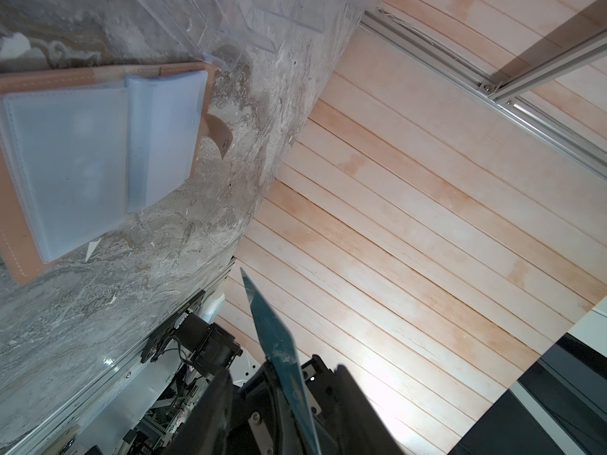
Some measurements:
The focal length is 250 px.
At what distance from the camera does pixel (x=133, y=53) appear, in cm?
13.4 cm, roughly.
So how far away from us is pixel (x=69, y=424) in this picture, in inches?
About 11.8 in from the camera.
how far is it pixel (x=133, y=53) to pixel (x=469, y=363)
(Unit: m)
I get 1.045 m.
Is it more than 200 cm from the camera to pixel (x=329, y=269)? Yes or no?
no
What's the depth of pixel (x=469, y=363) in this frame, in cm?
Close to 83.3 cm.
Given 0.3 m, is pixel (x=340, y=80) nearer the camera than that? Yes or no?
no
